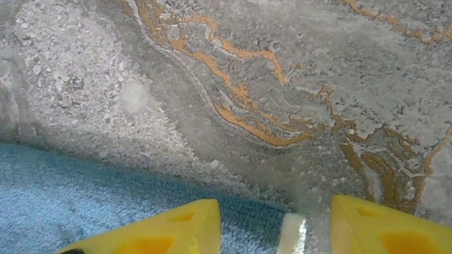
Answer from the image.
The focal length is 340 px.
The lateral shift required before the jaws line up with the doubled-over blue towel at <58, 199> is 3.1 in to the left.
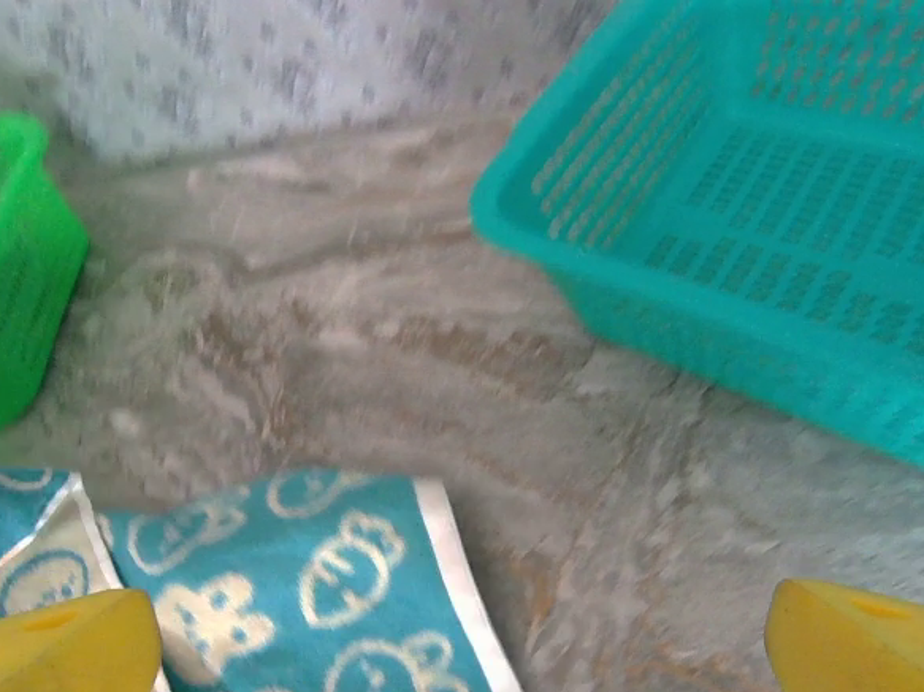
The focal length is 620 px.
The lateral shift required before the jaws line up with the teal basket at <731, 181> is 6.6 in to the right.
